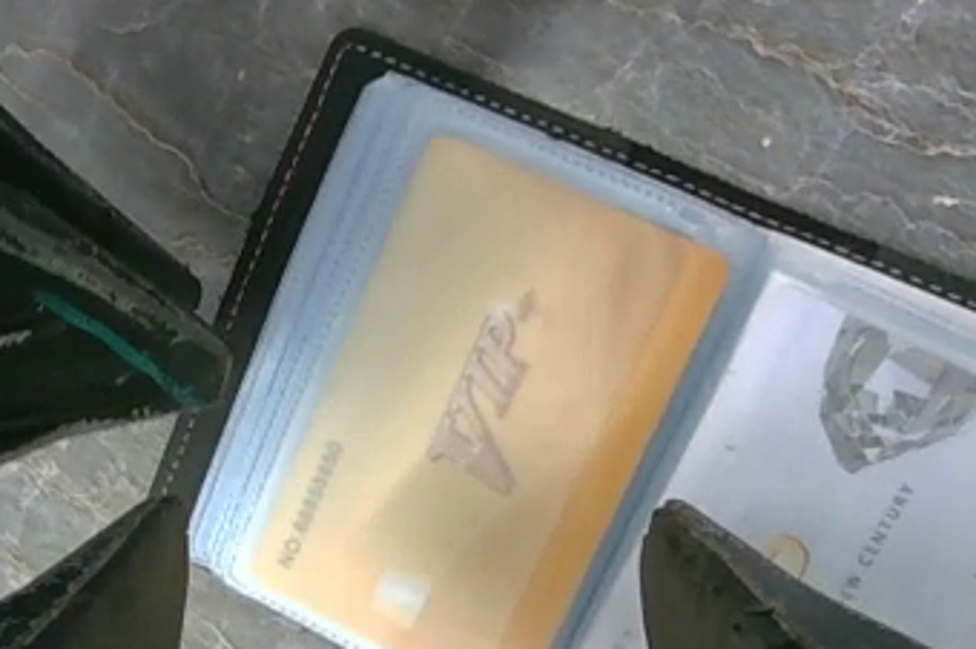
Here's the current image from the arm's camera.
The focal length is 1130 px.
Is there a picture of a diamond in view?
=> Yes, there's a diamond picture on the white card at the right.
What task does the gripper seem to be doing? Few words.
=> Handling an open card holder
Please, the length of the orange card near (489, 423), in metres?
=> about 0.086 m
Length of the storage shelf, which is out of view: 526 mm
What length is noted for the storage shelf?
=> The storage shelf is noted as 526 mm long.
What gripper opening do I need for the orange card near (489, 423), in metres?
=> about 0.055 m
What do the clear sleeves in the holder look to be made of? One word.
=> Plastic
